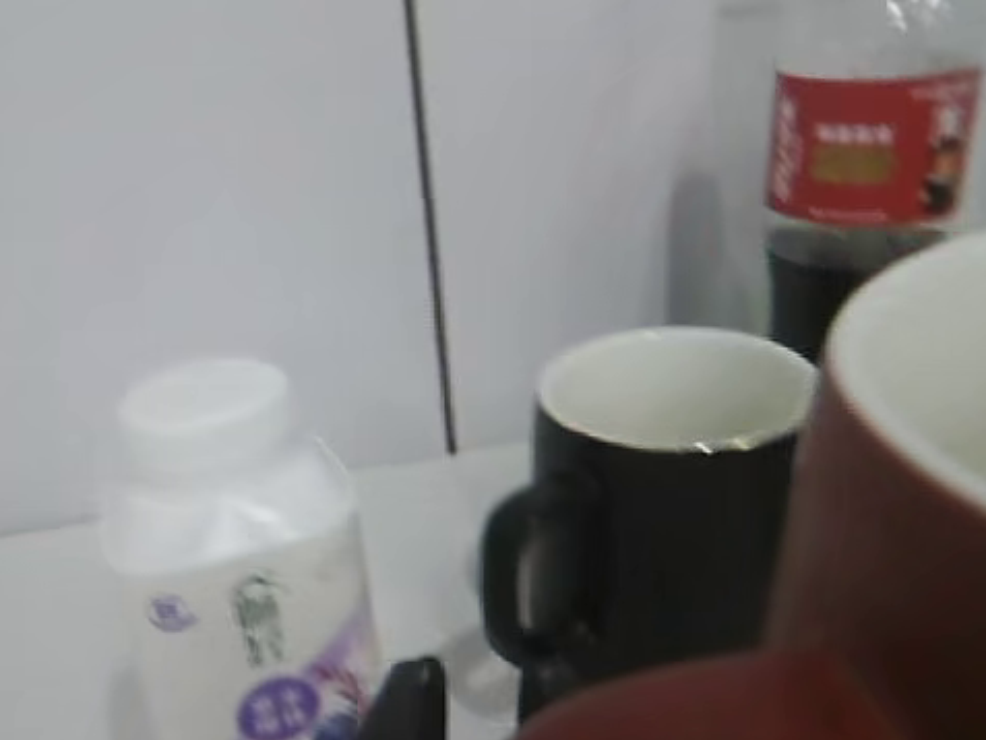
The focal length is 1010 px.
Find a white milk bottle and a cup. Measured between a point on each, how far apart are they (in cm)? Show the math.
White milk bottle: at (240, 581), depth: about 22.1 cm
Cup: at (974, 623), depth: about 6.3 cm
Difference in the image plane: about 8.0 cm
Depth difference = 22.1 - 6.3 = 15.8 cm
Total distance = sqrt(difference in the image plane^2 + depth difference^2) = sqrt(8.0^2 + 15.8^2) = 17.7 cm
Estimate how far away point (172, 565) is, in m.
0.217
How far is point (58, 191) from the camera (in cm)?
36.7
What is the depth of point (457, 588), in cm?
35.8
